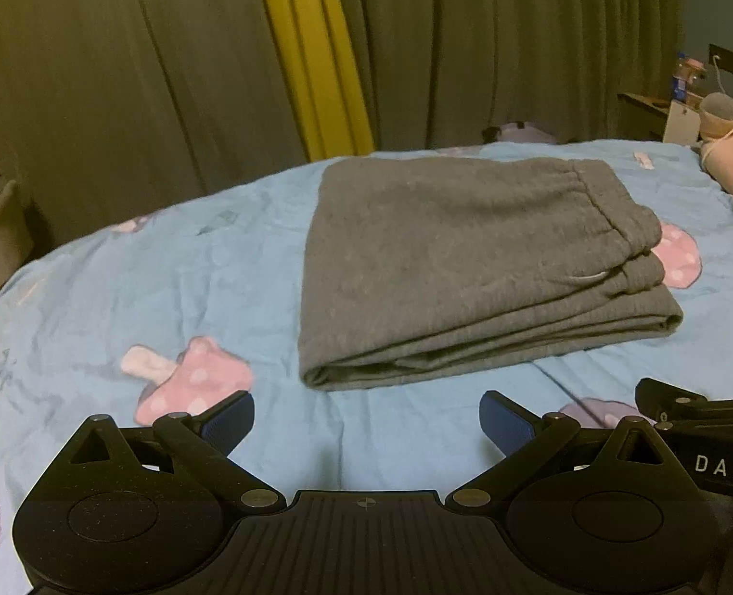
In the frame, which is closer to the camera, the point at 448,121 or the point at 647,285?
the point at 647,285

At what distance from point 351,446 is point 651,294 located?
272 millimetres

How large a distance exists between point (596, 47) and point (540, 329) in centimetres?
129.9

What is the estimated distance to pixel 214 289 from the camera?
1.232 feet

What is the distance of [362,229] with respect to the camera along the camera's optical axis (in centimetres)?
31.0

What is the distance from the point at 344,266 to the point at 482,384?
0.143m

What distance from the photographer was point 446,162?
1.210ft

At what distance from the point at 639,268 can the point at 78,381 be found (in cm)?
56.6

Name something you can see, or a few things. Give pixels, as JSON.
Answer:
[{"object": "bottle", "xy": [683, 81]}]

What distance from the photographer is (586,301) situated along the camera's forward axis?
234mm

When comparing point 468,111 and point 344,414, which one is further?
point 468,111

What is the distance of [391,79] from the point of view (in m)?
0.990

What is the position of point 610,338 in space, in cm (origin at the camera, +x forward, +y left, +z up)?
(24.5, -20.0, -3.1)

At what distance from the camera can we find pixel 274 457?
9.12 inches

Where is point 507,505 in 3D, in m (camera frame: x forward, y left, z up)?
(0.059, -0.028, -0.041)

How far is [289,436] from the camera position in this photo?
243 millimetres

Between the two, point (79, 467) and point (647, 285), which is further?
point (647, 285)

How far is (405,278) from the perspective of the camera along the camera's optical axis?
0.268m
